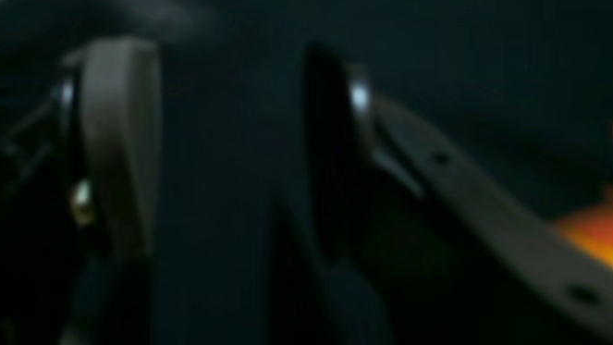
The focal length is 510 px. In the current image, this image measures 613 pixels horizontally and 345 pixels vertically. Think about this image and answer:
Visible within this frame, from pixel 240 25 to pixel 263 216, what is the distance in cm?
7.4

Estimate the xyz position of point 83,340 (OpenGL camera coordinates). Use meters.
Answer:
(-0.081, -0.061, -0.180)

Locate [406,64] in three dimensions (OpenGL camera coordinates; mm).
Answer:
(39, 44, -207)

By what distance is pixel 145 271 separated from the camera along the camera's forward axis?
18.4cm

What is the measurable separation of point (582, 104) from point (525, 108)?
2.1 cm

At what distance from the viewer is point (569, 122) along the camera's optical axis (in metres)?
0.207

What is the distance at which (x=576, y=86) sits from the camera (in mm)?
209

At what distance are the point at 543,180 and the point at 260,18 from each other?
0.122 metres

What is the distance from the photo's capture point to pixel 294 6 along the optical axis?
20.5cm

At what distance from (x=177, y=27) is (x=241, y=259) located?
0.299ft

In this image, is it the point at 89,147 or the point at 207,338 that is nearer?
the point at 89,147

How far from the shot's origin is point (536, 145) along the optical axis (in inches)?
8.05

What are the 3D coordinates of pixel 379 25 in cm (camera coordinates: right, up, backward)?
(2.9, 6.1, -21.0)

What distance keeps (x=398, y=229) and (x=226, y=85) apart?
0.377ft

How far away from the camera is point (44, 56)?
0.188 metres

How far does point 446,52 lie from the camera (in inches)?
8.25

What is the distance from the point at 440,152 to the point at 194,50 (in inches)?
4.90

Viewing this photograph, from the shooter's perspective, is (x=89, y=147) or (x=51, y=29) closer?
(x=89, y=147)

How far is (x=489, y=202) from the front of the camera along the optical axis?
0.074 m

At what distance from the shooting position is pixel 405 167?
0.268 ft
